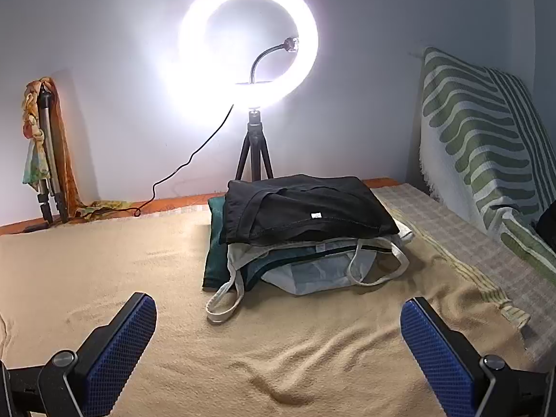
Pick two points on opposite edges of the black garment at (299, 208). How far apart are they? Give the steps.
Real size ≈ 22.9 cm
Edge pixels: (223, 214), (380, 203)
Apparent size = sqrt((380 - 223)^2 + (214 - 203)^2) = 157 px
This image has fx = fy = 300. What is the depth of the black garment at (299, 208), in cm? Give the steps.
Depth = focal length * real size / apparent size = 300 * 22.9 / 157 = 43.8 cm
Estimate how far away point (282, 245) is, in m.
0.384
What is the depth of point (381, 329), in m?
0.302
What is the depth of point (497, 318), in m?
0.289
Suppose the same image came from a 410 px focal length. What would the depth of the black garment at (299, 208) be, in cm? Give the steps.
Depth = focal length * real size / apparent size = 410 * 22.9 / 157 = 59.8 cm
